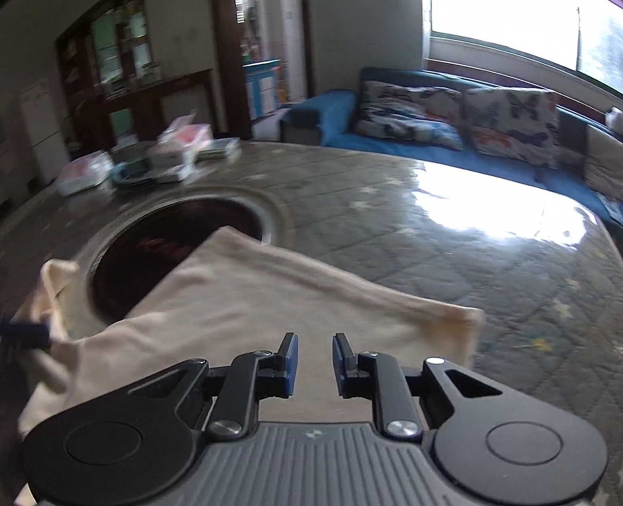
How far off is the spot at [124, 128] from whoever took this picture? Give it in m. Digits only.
3.249
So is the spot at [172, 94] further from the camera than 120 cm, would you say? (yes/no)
Yes
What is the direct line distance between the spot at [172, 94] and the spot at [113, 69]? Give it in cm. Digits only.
253.4
